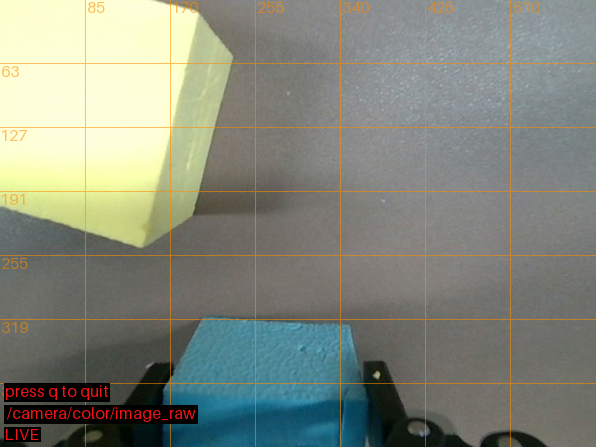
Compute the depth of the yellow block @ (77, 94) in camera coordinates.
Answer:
12.2 cm.
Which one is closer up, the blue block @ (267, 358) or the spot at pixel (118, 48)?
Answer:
The spot at pixel (118, 48).
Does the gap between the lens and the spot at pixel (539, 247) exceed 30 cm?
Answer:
Nope.
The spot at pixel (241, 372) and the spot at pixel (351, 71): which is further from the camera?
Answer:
The spot at pixel (351, 71).
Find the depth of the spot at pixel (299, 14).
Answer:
17.1 cm.
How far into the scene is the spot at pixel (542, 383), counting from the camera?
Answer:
19.2 cm.
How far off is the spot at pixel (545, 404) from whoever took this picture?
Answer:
19.3 cm.
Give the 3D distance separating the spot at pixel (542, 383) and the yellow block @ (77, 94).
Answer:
19.7 cm.
